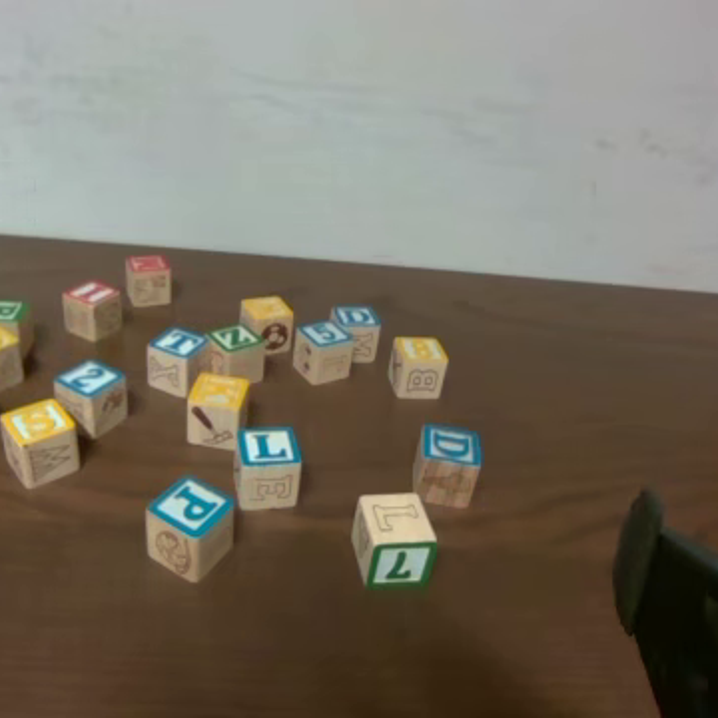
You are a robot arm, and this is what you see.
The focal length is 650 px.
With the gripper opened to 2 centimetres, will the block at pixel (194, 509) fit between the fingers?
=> no
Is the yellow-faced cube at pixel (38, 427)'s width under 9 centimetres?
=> yes
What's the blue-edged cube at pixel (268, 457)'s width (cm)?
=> 3.3
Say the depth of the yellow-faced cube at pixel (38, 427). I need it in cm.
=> 33.0
